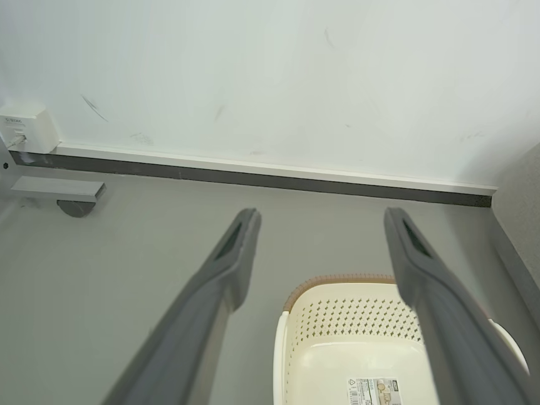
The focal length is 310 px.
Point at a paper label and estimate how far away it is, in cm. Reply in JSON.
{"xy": [365, 388], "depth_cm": 47.6}
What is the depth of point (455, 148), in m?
0.736
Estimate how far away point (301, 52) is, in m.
0.586
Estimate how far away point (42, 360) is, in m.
0.441
